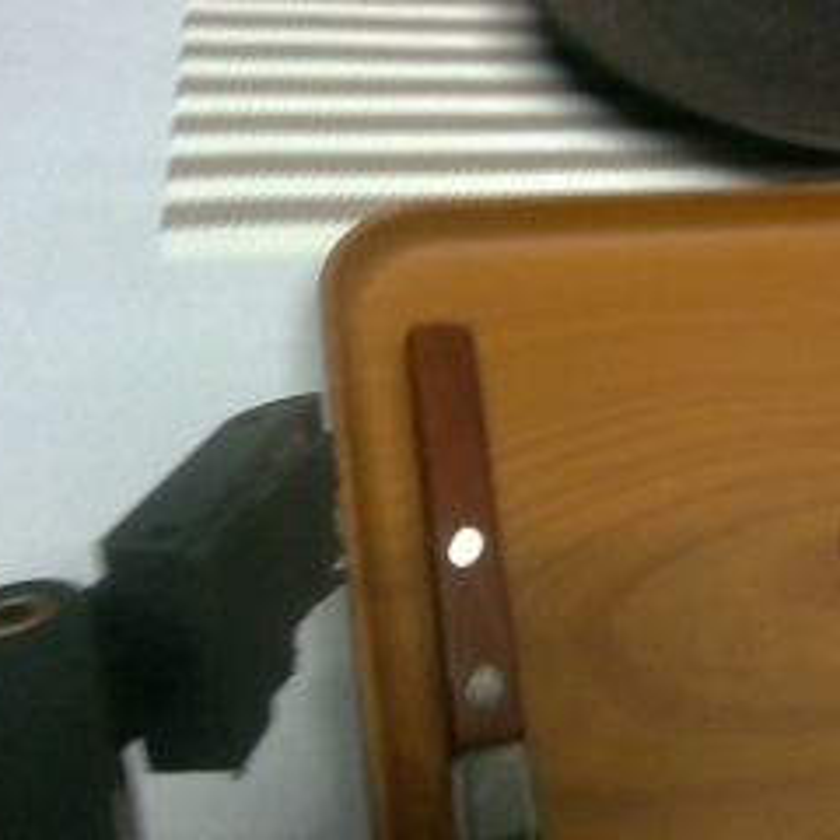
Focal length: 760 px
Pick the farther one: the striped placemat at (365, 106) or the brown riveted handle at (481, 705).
It would be the striped placemat.
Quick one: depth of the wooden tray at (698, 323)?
Roughly 205 mm from the viewpoint.
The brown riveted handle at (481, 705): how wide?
That'd be about 14 mm.
